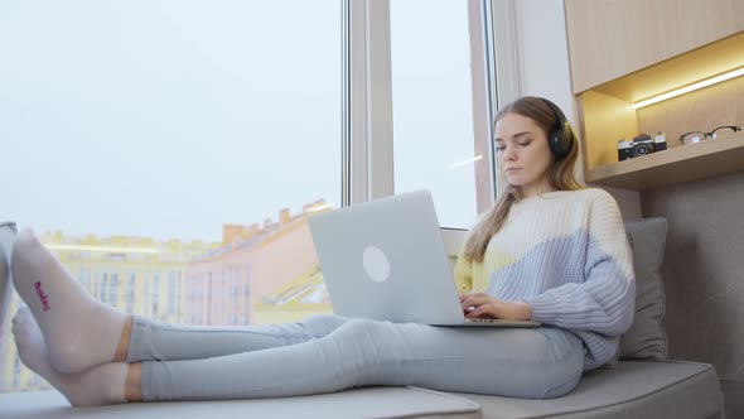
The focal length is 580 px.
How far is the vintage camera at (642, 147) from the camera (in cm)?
175.3
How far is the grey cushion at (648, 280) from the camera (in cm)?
149.0
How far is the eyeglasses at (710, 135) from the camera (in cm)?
166.9
